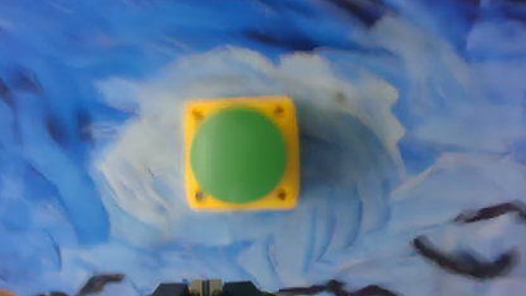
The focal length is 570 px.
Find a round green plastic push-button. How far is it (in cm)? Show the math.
Location: (240, 147)
Edges: (190, 156), (285, 156)
Size in pixels = 285 - 190 = 95 px
Physical size ≈ 5.7 cm
Distance from the camera = focal length * physical size / size in pixels = 570 * 5.7 / 95 = 34.2 cm
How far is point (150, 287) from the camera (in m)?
0.429
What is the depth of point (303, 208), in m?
0.417
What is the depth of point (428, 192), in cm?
40.5
